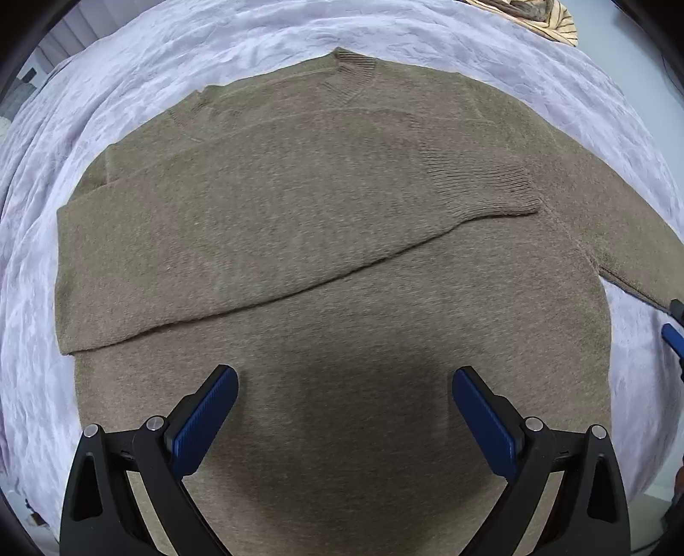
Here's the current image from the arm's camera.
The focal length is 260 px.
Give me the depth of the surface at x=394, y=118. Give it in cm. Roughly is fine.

16

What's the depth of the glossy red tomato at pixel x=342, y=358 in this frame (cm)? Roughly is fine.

Not in view.

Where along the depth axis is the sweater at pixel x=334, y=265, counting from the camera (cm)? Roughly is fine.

14

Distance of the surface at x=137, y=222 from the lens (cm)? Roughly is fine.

15

